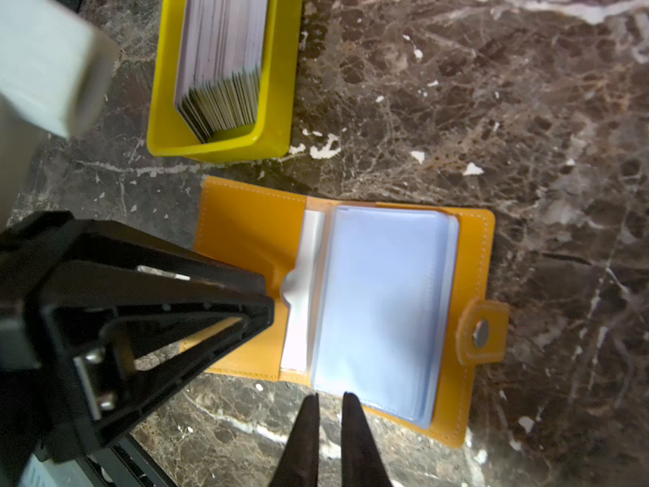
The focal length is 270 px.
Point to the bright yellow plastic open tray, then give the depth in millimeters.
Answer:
(278, 84), 160 millimeters

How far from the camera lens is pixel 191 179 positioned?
22.3 cm

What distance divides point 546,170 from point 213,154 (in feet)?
0.579

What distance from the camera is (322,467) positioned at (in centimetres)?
15.5

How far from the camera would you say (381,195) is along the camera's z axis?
0.157 metres

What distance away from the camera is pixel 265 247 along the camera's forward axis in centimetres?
16.3

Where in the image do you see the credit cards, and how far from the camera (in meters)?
[220, 63], 0.151 meters

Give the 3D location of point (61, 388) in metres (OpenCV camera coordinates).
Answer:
(-0.084, 0.043, 0.086)

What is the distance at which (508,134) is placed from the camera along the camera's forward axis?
133mm

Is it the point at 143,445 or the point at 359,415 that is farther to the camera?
the point at 143,445

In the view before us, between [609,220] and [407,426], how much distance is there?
125 millimetres

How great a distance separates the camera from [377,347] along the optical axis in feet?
0.465

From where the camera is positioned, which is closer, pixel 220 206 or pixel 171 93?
pixel 220 206

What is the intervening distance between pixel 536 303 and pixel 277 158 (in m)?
0.165

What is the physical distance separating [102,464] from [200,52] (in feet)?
1.048

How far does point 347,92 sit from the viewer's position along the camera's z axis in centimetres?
17.2

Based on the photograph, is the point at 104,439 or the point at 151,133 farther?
the point at 151,133

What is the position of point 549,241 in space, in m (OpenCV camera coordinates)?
(0.102, -0.001, 0.121)

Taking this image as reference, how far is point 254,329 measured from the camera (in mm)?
134
